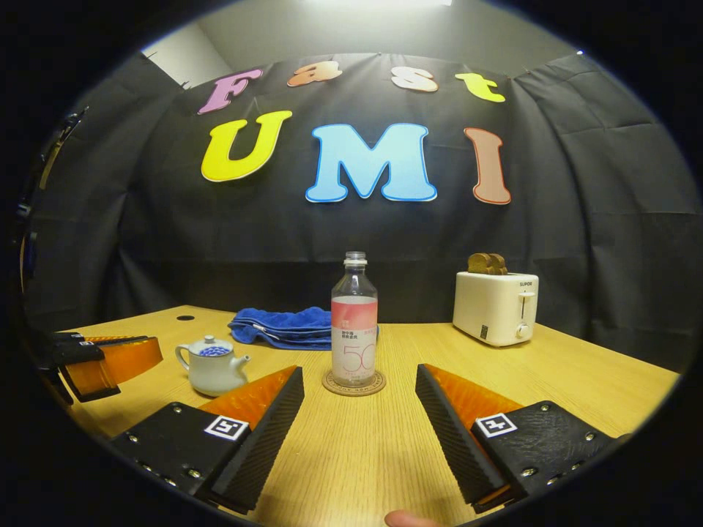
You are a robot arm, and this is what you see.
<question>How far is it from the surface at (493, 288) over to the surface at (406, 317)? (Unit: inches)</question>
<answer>Straight line: 11in.</answer>
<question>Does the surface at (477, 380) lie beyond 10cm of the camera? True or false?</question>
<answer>true</answer>
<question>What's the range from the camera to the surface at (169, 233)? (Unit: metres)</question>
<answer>About 0.65m.</answer>
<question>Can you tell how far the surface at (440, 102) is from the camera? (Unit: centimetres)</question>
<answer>Maybe 62cm.</answer>
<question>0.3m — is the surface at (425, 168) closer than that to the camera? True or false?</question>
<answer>false</answer>
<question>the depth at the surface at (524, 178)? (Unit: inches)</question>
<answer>23in from the camera.</answer>
